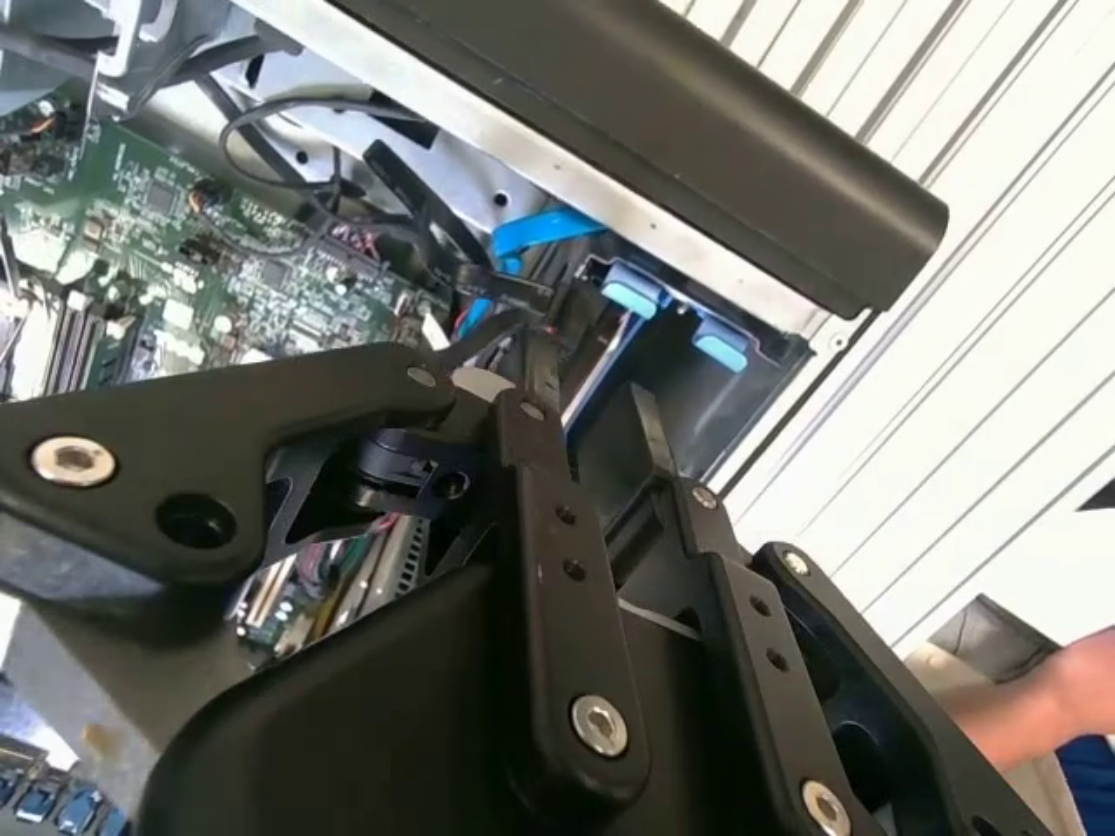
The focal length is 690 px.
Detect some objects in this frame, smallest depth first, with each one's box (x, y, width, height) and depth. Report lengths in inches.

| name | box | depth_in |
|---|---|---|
| black cable | [0, 23, 96, 54] | 7.5 |
| black cable | [169, 35, 110, 50] | 8.0 |
| black cable | [218, 96, 207, 97] | 8.8 |
| black cable | [195, 77, 110, 106] | 11.8 |
| green circuit board | [0, 101, 444, 289] | 12.8 |

